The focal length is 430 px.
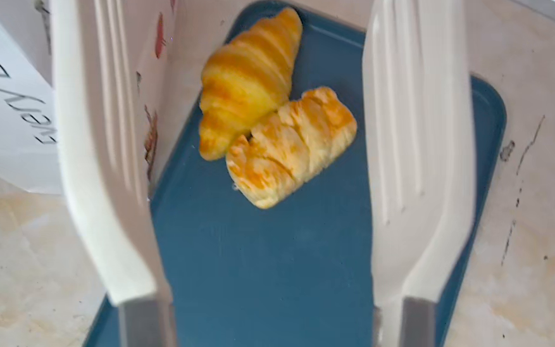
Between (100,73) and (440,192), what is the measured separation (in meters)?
0.063

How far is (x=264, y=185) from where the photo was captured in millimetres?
338

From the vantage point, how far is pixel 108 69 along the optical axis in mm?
75

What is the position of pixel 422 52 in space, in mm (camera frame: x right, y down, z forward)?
(31, -23, 92)

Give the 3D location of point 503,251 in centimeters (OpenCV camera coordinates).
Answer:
(20.0, 6.5, 36.6)

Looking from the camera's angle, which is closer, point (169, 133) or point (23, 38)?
point (23, 38)

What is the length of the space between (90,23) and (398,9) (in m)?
0.069

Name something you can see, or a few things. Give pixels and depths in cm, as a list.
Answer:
- croissant (250,78): 35.9 cm
- striped loaf (290,147): 34.0 cm
- teal tray (263,344): 33.9 cm

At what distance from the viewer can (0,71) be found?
0.200m

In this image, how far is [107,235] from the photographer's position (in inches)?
2.58

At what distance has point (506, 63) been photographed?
0.424 metres

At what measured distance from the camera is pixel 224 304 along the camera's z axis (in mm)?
349

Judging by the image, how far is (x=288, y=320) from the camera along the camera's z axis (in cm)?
34.4

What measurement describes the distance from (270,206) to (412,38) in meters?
0.261

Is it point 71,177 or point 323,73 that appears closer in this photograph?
point 71,177

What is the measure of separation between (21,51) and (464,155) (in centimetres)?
18.2

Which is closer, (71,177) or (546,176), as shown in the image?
(71,177)

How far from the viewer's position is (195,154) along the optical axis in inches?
15.38
